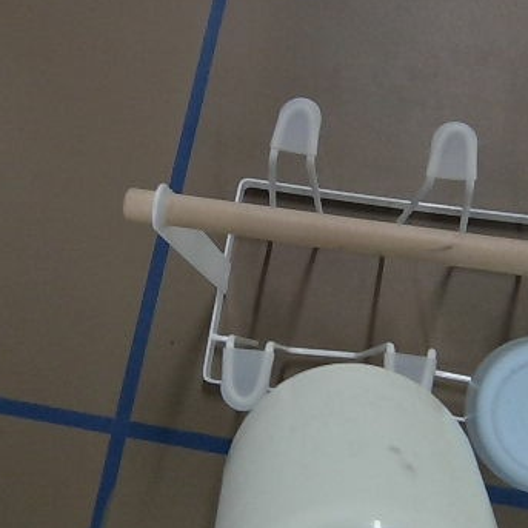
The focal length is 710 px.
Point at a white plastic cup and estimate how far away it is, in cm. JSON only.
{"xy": [354, 516], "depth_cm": 12.6}
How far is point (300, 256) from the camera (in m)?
0.454
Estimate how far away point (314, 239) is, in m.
0.280
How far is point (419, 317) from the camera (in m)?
0.439
